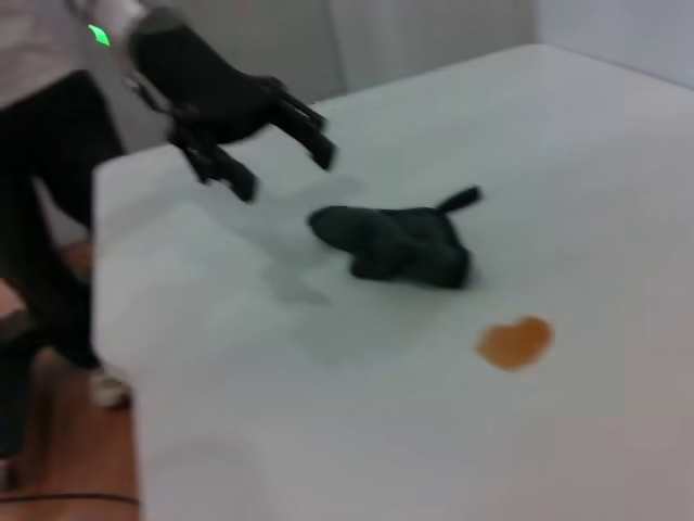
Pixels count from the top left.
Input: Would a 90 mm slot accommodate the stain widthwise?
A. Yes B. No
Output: A
